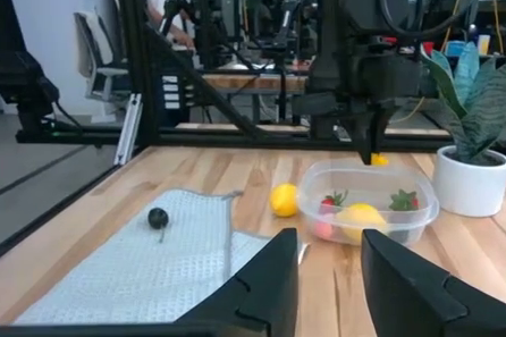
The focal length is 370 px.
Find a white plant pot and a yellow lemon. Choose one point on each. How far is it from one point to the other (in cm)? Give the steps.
White plant pot: pixel (470, 186), depth: about 48.5 cm
Yellow lemon: pixel (284, 203), depth: about 47.0 cm
Gap in the image plane: about 24.5 cm
Depth gap = 48.5 - 47.0 = 1.5 cm
Straight-line distance = sqrt(gap in the image plane^2 + depth gap^2) = sqrt(24.5^2 + 1.5^2) = 24.5 cm
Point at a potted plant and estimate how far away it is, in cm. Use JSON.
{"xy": [480, 101], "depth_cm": 43.7}
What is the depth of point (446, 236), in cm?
45.2
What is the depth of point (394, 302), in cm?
8.2
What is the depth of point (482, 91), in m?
0.435
